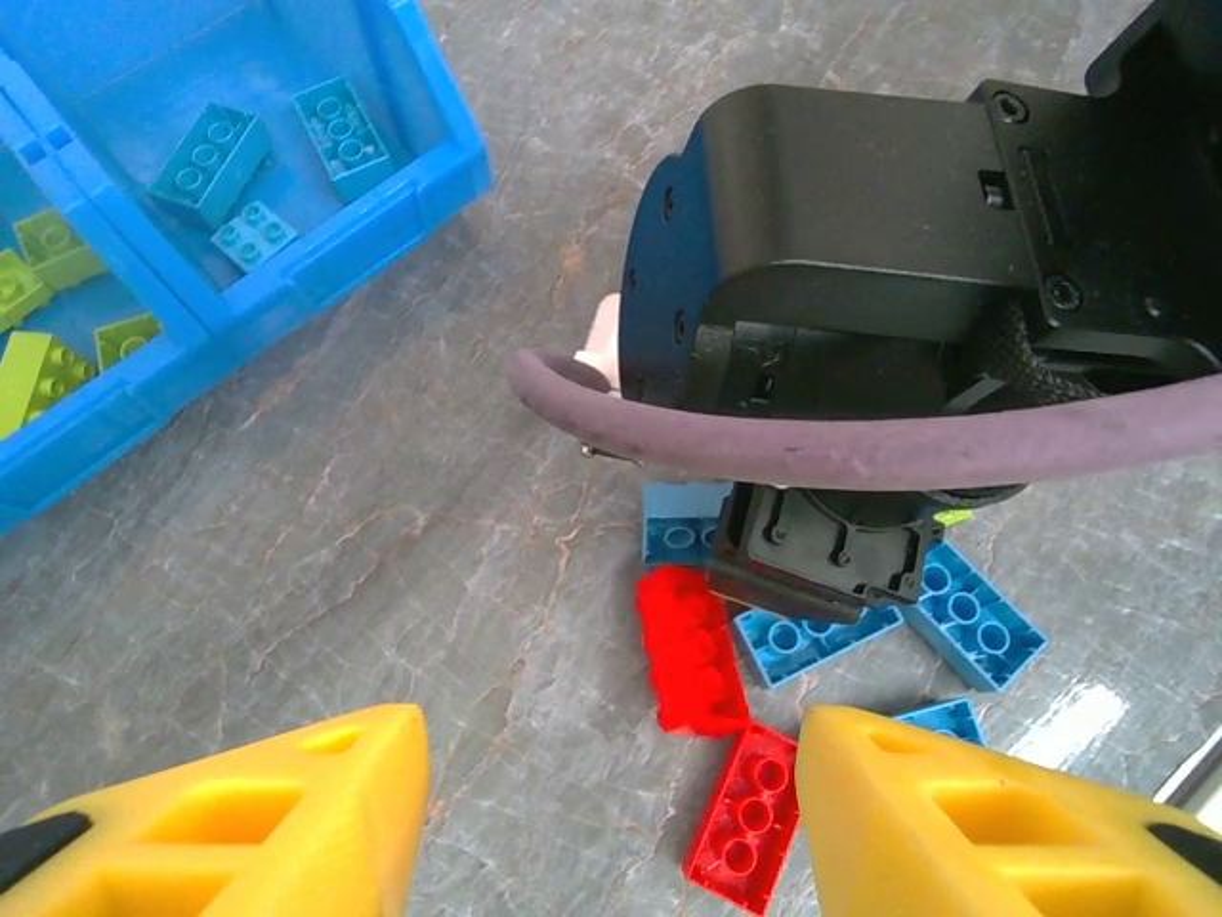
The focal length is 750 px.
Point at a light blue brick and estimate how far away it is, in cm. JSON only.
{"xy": [969, 621], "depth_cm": 31.1}
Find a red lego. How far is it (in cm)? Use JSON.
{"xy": [684, 621], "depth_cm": 31.3}
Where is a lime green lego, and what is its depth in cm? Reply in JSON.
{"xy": [62, 258], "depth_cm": 37.2}
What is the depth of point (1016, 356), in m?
0.120
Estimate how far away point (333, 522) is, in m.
0.350
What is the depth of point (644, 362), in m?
0.154
